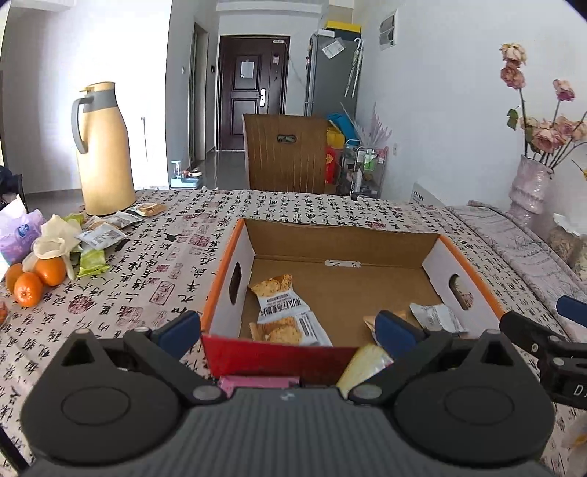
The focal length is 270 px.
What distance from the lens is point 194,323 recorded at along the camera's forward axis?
124mm

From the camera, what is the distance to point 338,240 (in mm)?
415

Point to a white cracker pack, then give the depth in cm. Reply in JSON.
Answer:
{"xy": [282, 304], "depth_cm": 31.7}

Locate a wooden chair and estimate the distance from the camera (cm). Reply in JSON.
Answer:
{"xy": [285, 154], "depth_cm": 117.0}

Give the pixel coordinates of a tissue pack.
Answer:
[18, 235]

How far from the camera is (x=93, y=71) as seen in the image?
1.873m

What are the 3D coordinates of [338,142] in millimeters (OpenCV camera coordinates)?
(486, -997, 2506)

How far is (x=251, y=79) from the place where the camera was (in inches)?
156.65

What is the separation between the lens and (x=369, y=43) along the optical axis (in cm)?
214.1

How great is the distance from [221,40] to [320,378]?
196.79 inches

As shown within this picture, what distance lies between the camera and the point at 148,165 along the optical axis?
2.504 metres

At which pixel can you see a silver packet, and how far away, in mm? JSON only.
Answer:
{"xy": [437, 317], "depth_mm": 307}

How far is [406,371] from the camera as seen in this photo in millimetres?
67

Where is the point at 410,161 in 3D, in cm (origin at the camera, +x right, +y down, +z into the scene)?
(80.1, -54.7, 161.2)

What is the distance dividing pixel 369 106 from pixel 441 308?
8.273ft

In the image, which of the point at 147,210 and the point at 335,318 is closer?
the point at 335,318

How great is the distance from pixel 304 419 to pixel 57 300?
424 millimetres

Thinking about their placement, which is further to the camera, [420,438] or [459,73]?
[459,73]

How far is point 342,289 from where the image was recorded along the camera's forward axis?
382mm

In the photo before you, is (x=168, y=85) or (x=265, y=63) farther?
(x=265, y=63)

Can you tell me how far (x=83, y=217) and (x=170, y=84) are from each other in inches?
98.31

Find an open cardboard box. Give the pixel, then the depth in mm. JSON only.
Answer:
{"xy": [227, 253], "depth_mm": 315}

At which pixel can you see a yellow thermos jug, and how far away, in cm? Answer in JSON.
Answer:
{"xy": [104, 154], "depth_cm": 48.0}
